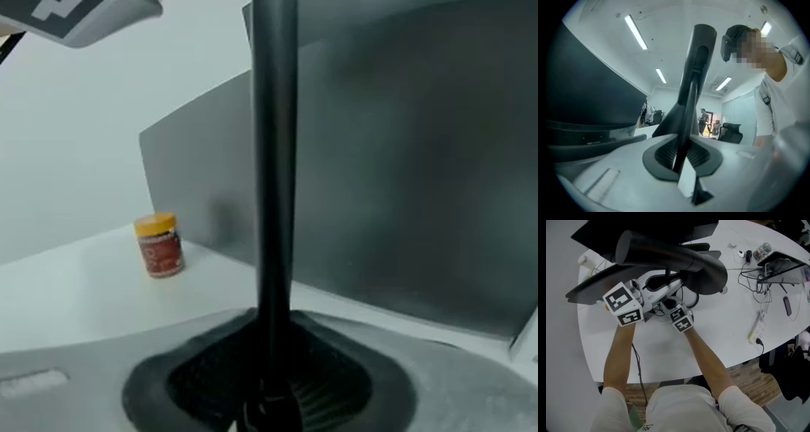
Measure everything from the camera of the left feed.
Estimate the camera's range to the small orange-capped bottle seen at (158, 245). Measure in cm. 28.5 cm
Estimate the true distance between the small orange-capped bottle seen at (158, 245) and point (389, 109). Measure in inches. 11.9 in
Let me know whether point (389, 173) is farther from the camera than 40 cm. no
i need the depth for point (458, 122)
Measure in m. 0.117 m
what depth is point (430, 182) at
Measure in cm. 14.2 cm
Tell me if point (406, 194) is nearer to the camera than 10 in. yes
